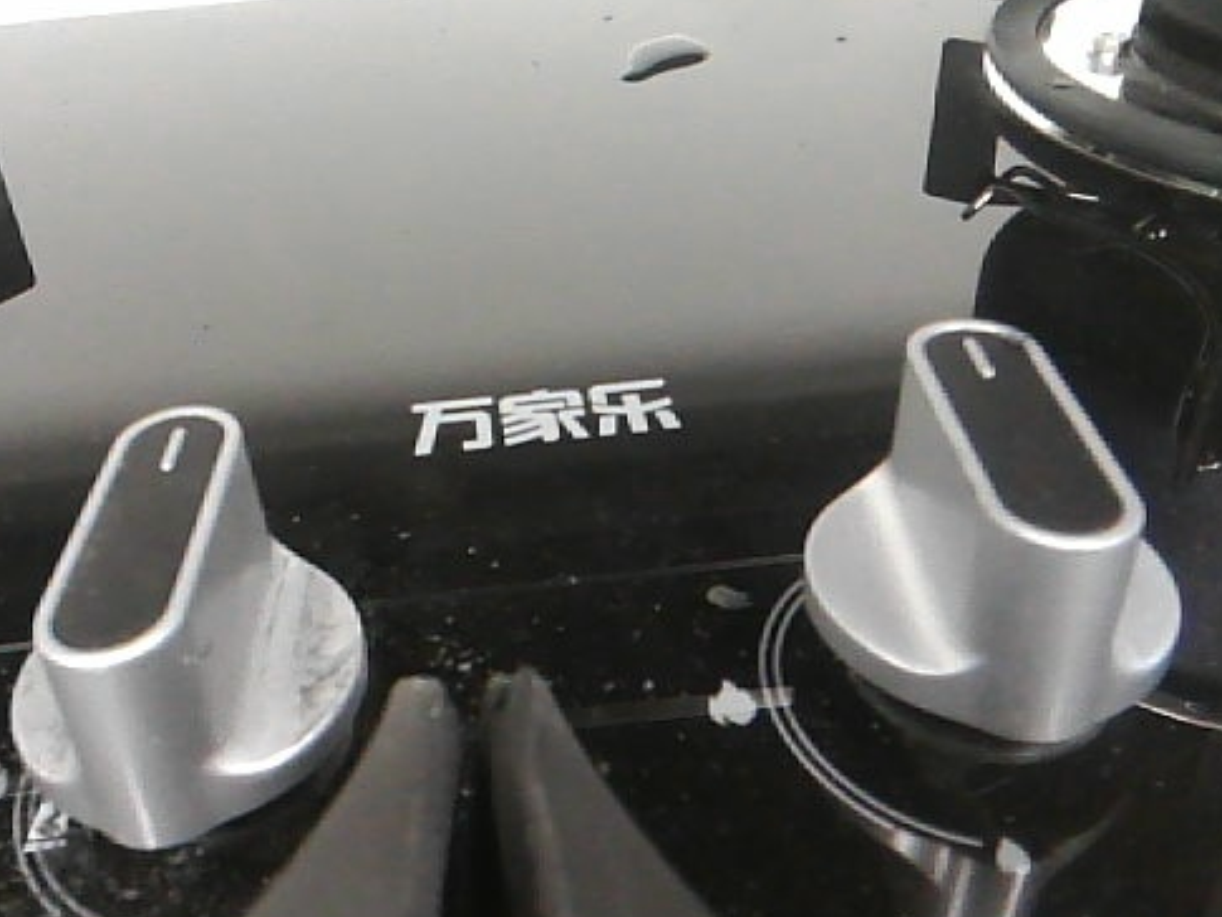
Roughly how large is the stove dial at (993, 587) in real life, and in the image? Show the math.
Real span ≈ 4.0 cm
Edges: (929, 711), (1084, 414)
Apparent span = √((1084 - 929)² + (711 - 414)²) = 335 px
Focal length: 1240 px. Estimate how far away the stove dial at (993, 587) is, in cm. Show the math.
Depth = focal length · real span / apparent span = 1240 · 4.0 / 335 = 14.8 cm
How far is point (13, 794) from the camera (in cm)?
16.7
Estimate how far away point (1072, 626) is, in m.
0.139
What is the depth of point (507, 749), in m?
0.090
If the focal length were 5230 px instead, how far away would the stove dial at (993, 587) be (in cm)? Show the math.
Depth = focal length · real span / apparent span = 5230 · 4.0 / 335 = 62.4 cm
